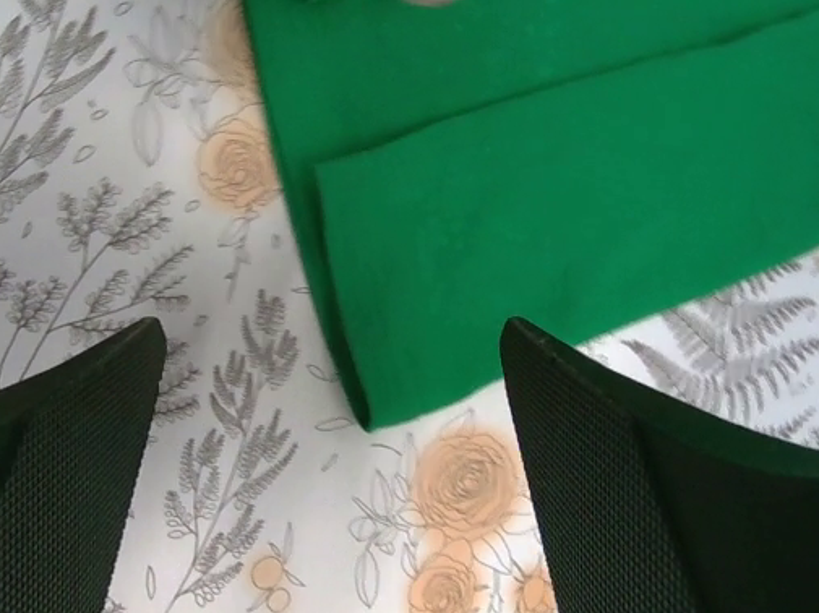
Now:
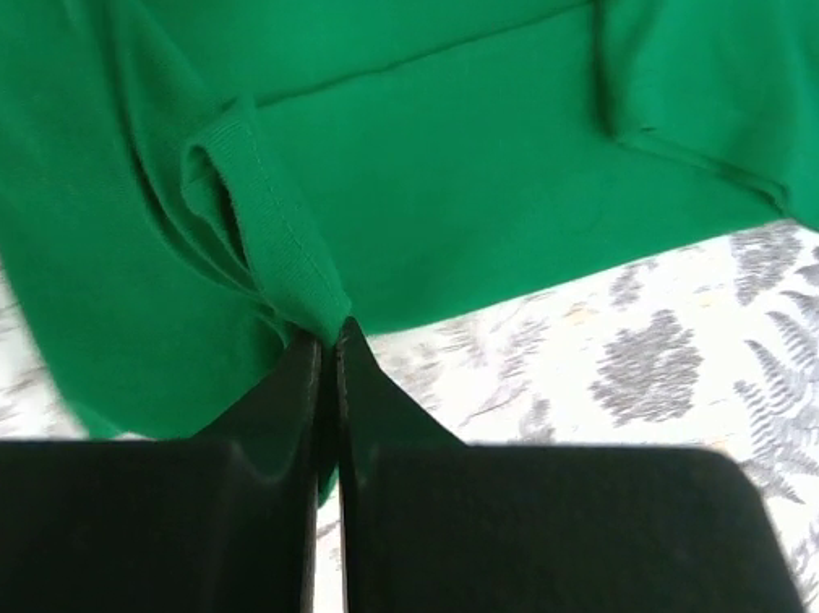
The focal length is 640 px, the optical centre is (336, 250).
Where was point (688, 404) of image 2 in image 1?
out of view
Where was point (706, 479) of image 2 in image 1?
on the gripper
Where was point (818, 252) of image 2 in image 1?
out of view
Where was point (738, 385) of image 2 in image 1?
out of view
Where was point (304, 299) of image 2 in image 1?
moved
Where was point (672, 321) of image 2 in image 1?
out of view
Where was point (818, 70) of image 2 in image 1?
out of view
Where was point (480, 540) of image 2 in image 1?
on the gripper
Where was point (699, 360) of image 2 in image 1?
out of view
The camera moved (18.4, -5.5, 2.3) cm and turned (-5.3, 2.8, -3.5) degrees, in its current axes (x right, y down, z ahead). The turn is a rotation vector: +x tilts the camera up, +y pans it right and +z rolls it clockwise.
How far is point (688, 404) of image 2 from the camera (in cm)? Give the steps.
In image 1: out of view, so can't triangulate
Depth ~ 30.7 cm
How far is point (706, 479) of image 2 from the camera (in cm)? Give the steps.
In image 1: it moves with the camera, so can't triangulate
Depth ~ 3.3 cm
